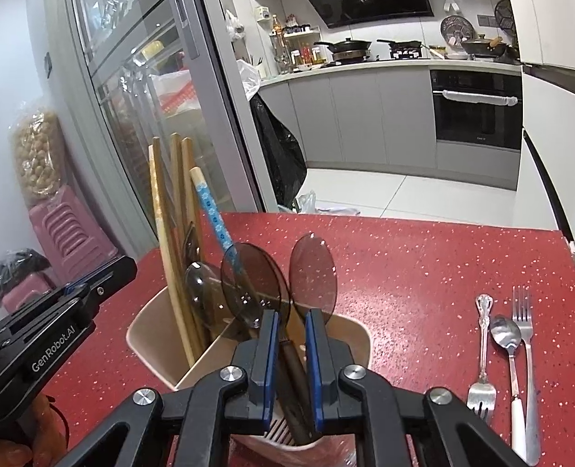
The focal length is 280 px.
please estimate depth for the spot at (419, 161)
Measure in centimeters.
168.2 cm

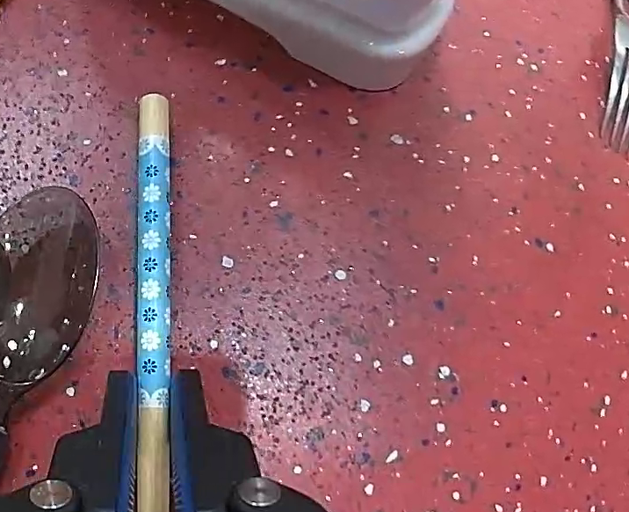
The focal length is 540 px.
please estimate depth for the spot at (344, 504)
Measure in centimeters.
13.2 cm

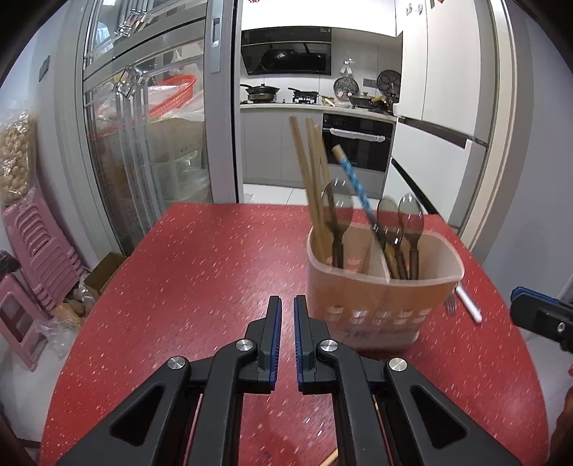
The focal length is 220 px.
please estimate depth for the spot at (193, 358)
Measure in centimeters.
22.2 cm

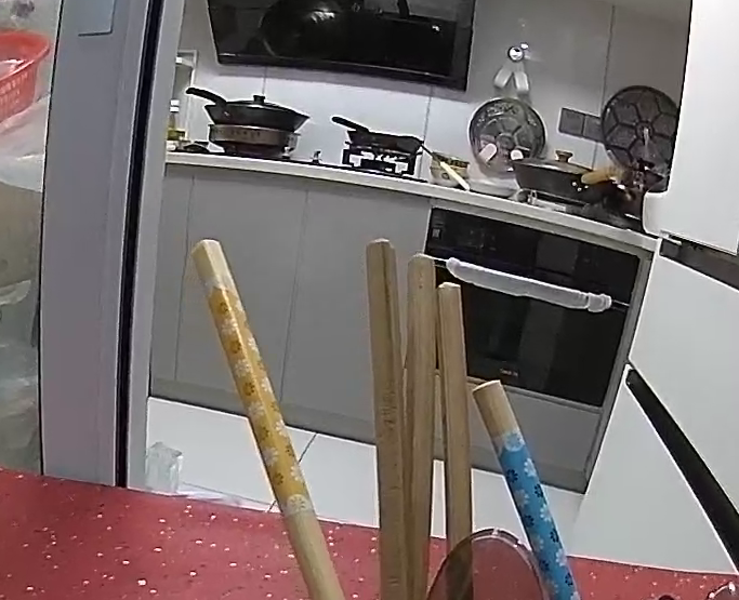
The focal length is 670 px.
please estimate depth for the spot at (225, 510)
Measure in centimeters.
45.8 cm

